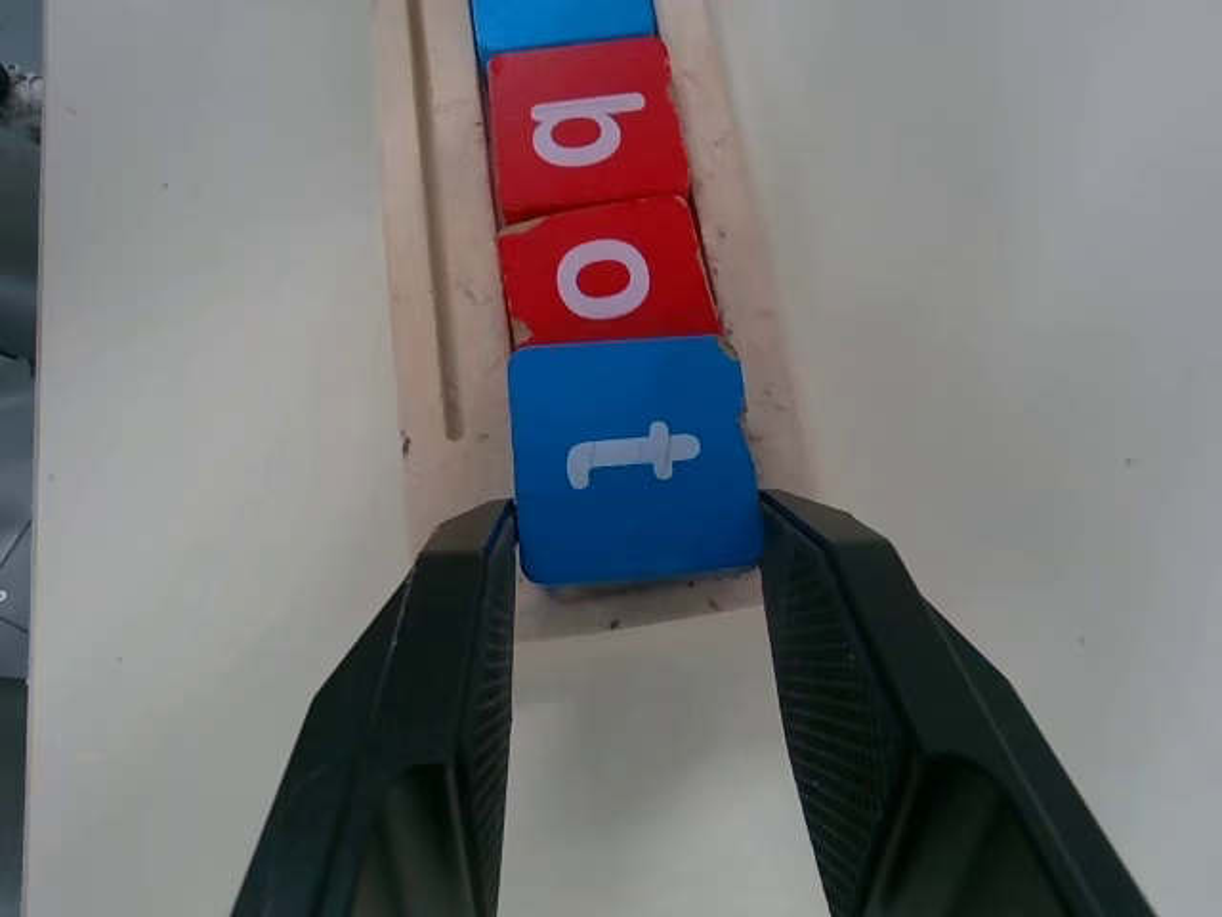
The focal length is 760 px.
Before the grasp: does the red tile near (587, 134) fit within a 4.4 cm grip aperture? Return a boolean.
true
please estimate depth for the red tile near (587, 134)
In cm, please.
It's about 10.9 cm away.
